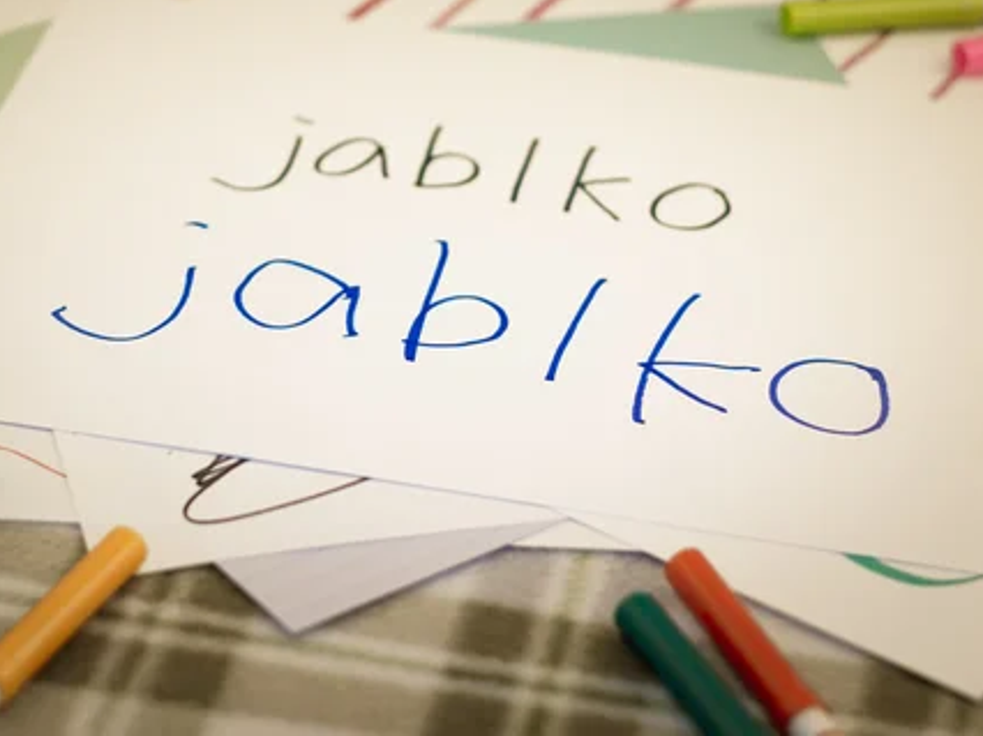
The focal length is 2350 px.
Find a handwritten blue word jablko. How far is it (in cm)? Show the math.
Location: (501, 319)
Edges: (51, 312), (889, 395)
Apparent span = sqrt((889 - 51)**2 + (395 - 312)**2) = 842 px
True span ~ 20.3 cm
Depth = focal length * true span / apparent span = 2350 * 20.3 / 842 = 56.7 cm
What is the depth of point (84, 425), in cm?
54.5
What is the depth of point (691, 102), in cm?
62.3
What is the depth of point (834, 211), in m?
0.59
